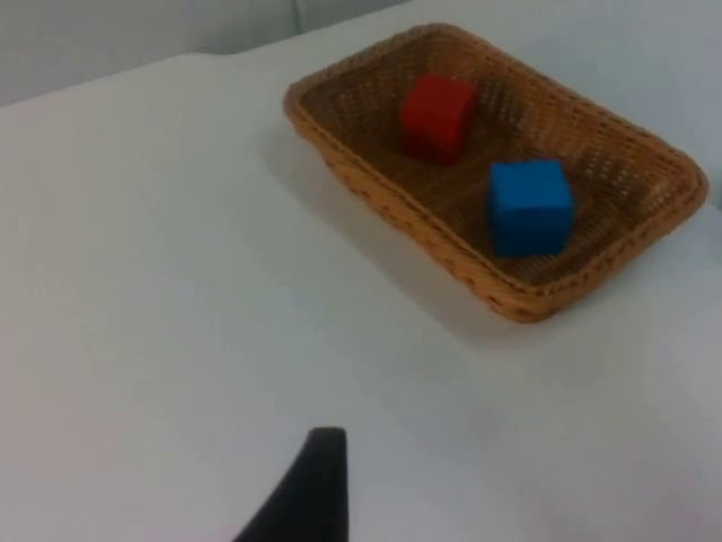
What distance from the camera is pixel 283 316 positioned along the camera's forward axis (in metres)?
0.501

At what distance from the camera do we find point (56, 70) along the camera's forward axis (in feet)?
2.218

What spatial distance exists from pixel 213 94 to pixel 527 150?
30.8 centimetres

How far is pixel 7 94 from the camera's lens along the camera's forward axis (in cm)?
66.8

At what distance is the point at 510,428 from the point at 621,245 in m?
0.139

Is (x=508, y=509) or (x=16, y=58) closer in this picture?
(x=508, y=509)

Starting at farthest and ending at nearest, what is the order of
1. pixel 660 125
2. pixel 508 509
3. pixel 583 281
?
pixel 660 125, pixel 583 281, pixel 508 509

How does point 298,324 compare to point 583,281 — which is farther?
point 298,324

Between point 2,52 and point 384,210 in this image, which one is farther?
point 2,52

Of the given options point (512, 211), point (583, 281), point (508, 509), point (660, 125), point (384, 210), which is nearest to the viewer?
point (508, 509)

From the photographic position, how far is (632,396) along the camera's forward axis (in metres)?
0.453

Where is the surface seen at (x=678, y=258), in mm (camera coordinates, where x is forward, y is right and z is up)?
(530, 238, 19)

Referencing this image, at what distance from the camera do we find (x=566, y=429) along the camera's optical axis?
0.439 meters

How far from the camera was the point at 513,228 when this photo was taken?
0.496 metres

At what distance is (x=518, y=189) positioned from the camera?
492 mm

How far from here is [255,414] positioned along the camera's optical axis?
449mm

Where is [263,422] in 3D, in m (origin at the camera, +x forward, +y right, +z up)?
(0.446, -0.065, -0.090)

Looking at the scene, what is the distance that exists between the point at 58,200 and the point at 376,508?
0.377m

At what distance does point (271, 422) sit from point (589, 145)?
1.078ft

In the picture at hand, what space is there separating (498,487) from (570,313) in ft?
0.481

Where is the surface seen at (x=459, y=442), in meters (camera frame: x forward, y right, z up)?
(0.434, 0.059, -0.099)

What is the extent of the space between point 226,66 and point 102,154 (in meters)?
0.167

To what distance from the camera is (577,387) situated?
45.8cm
